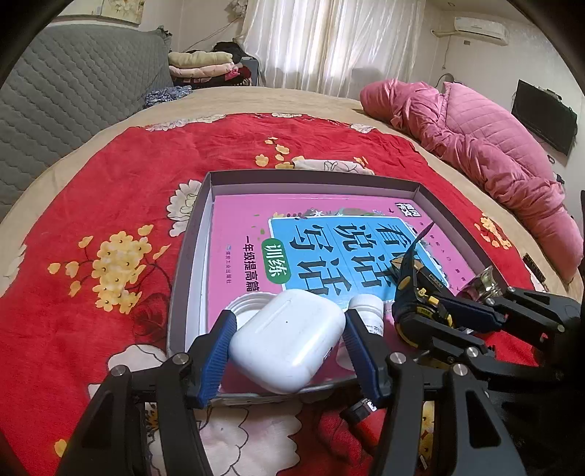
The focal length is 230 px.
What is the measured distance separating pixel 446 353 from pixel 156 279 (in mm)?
208

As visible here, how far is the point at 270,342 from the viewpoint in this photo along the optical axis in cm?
9.4

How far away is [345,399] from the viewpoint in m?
0.121

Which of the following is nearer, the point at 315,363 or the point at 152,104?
the point at 315,363

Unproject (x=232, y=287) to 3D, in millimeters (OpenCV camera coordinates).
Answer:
(-43, 24, 163)

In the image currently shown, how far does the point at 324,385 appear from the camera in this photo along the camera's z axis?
0.095 m

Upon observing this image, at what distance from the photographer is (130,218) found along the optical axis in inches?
7.85

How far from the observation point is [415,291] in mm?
129

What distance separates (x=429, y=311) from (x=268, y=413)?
0.378 ft

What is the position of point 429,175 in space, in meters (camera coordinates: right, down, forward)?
(0.312, -0.180, 0.410)

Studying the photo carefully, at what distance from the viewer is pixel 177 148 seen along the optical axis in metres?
0.336

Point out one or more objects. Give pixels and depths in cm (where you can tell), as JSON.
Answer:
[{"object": "grey box tray", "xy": [190, 256], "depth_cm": 15.6}, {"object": "red floral blanket", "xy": [109, 205], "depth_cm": 20.8}, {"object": "white lid", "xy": [248, 307], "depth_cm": 13.9}, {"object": "white earbud case", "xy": [289, 340], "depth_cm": 9.5}, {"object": "pink quilt", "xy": [475, 146]}]

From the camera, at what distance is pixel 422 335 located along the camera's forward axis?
11.7 centimetres

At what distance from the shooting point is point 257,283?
0.170 metres

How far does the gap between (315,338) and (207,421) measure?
0.084m

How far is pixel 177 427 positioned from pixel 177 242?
6.90 inches

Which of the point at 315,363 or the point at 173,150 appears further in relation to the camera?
the point at 173,150

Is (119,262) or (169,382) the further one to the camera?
(119,262)
